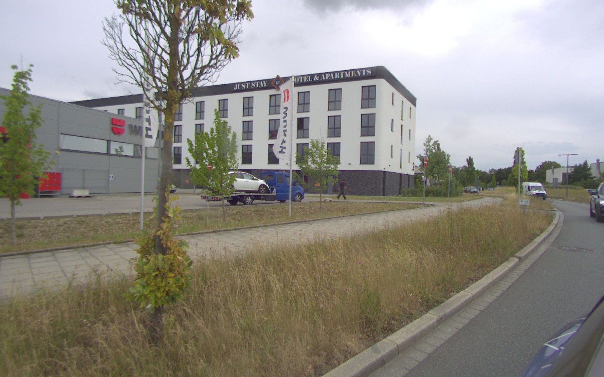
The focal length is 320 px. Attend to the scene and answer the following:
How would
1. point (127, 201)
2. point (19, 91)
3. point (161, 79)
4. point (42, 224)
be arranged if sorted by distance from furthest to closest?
point (127, 201) → point (42, 224) → point (19, 91) → point (161, 79)

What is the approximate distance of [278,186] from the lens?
75.4 ft

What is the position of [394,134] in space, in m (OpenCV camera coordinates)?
(11.64, -6.56, 41.15)

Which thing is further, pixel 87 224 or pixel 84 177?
pixel 84 177

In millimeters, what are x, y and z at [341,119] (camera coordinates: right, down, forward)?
(4738, -7944, 39016)

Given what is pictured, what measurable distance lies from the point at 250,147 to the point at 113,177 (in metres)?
19.9

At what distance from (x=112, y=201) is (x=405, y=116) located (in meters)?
37.6

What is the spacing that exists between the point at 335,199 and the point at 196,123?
28.9 m

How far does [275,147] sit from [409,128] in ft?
115

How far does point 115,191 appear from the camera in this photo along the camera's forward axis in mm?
27202

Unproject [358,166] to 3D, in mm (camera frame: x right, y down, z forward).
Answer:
(6695, -2433, 38328)

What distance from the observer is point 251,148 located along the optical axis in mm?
44234

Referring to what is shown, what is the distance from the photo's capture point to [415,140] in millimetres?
50448

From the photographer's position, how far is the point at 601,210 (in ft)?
45.7

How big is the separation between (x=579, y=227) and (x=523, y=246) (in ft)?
20.2

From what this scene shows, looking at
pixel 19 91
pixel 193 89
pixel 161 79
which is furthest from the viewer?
pixel 19 91

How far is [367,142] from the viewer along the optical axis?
38.4 m

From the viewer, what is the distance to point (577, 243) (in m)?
8.25

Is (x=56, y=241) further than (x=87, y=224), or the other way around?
(x=87, y=224)

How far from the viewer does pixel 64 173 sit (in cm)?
2329

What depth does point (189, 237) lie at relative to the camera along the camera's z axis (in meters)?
7.28

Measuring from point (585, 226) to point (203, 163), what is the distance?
1441cm

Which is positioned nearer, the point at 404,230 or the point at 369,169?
the point at 404,230
